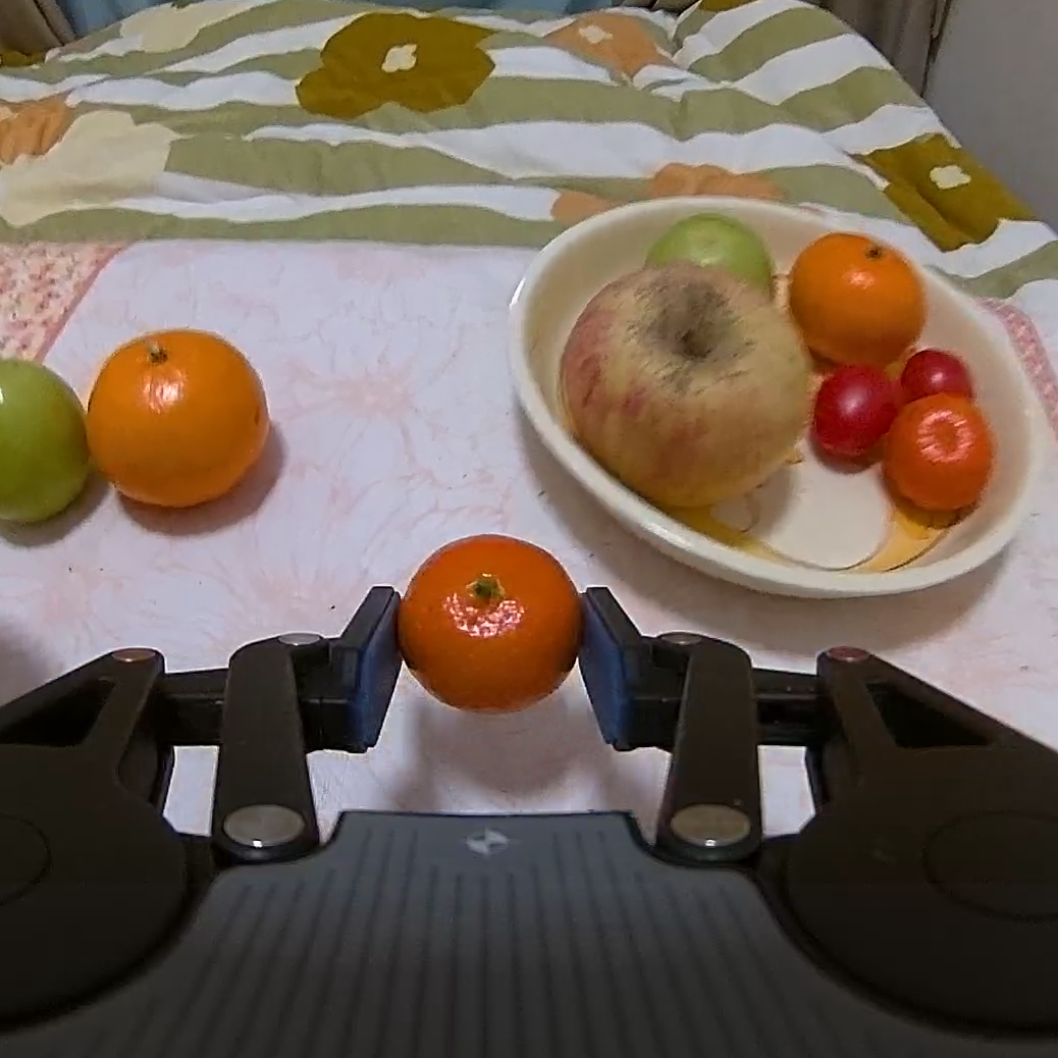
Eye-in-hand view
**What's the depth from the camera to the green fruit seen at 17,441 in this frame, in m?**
0.211 metres

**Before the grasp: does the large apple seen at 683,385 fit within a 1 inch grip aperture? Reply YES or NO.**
NO

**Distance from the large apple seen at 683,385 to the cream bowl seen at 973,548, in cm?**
10.1 centimetres

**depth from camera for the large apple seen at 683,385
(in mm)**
192 millimetres

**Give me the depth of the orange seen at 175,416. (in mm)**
215 millimetres

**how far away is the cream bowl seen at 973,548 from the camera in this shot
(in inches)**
7.3 inches

